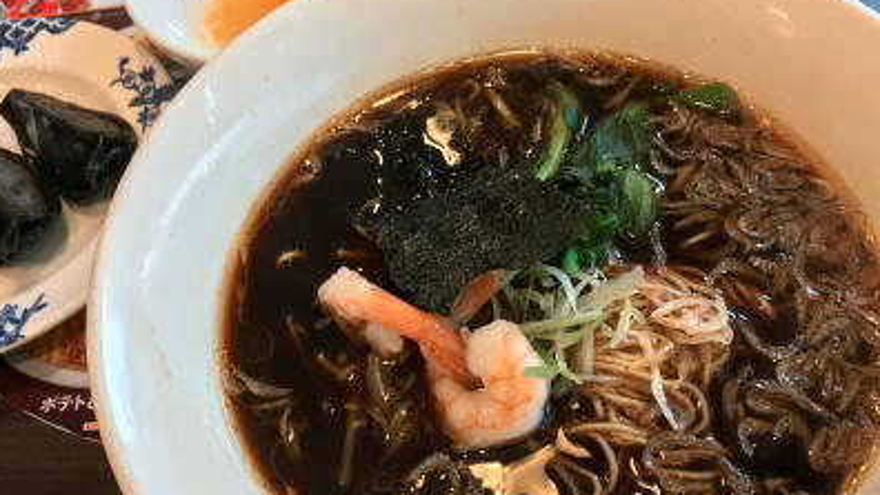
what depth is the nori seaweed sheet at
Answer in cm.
~31.1 cm

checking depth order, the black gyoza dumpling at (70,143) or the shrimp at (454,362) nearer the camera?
the shrimp

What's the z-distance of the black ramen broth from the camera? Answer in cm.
~31.0 cm

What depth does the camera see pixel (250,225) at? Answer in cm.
~33.6 cm

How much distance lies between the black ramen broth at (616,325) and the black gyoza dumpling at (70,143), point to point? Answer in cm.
~18.0 cm

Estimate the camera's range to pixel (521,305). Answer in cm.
~30.8 cm

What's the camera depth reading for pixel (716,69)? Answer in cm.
~34.0 cm

